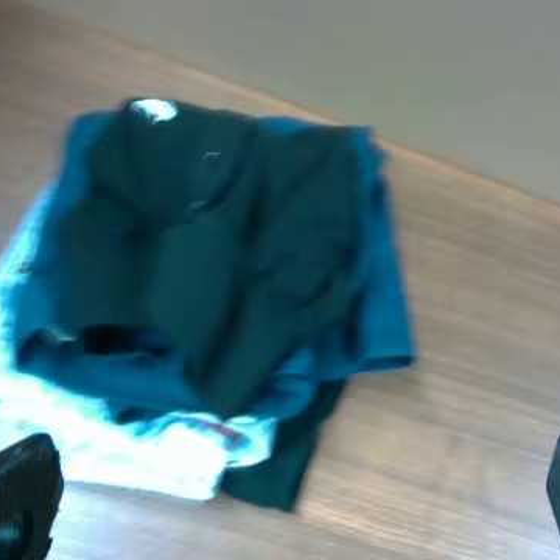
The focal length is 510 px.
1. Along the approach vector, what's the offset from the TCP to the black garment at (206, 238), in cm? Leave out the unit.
20.2
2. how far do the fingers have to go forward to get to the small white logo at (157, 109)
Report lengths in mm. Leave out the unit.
299
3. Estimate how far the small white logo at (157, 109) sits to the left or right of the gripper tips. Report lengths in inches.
left 4.2
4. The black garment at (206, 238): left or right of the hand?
left
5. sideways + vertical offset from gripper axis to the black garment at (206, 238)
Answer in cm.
left 5.9, then down 3.4
